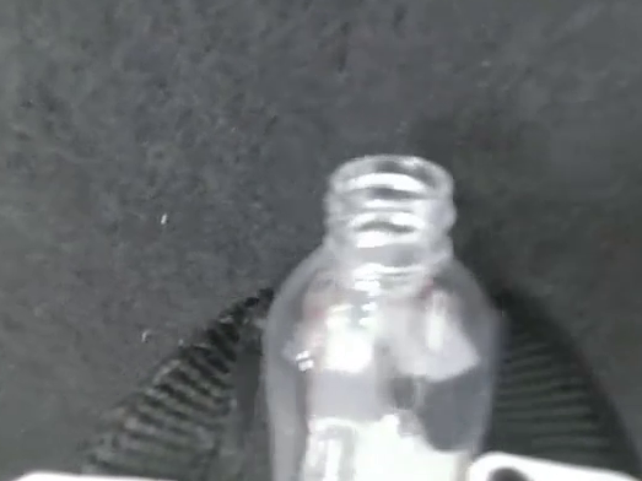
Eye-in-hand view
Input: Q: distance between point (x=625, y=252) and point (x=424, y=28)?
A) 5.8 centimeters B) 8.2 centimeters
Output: A
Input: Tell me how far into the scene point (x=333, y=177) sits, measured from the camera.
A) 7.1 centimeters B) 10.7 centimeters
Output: B
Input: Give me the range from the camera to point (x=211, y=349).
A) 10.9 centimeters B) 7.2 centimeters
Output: A
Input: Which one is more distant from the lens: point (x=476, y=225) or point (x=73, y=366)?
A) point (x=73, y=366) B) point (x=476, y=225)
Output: A
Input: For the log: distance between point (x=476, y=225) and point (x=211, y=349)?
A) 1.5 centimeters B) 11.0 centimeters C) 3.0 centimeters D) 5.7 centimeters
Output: D
